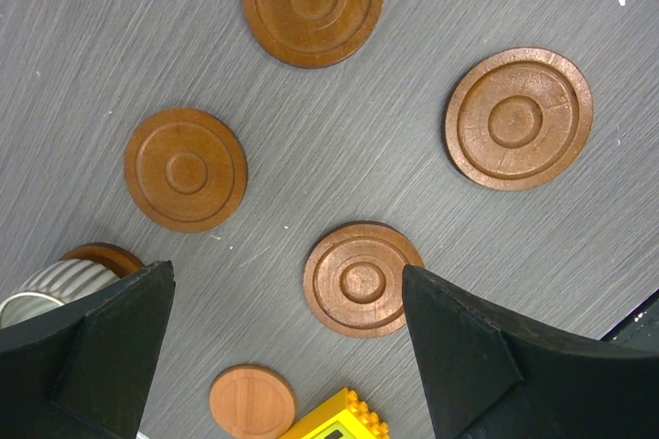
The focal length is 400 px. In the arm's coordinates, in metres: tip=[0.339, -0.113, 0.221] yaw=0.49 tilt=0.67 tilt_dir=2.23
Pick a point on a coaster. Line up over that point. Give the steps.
Coaster: pixel (517, 123)
Where the gripper would land: (320, 193)
Error right in the image ≈ 0.156 m
Error up in the image ≈ 0.061 m
Image right, in the arm's axes = (cos(yaw), sin(yaw)) = (cos(0.49), sin(0.49)) = (0.882, 0.471)
Image up, in the arm's axes = (-sin(yaw), cos(yaw)) = (-0.471, 0.882)
Move = error right · image right + error up · image up = 0.156 · (0.882, 0.471) + 0.061 · (-0.471, 0.882) = (0.109, 0.127) m
New position = tip + move = (0.339, -0.113) + (0.109, 0.127) = (0.448, 0.014) m
Length of the move = √(0.109² + 0.127²) = 0.167 m
Lined up to begin with (within 0.02 m)? 0.167 ≥ 0.02, so no
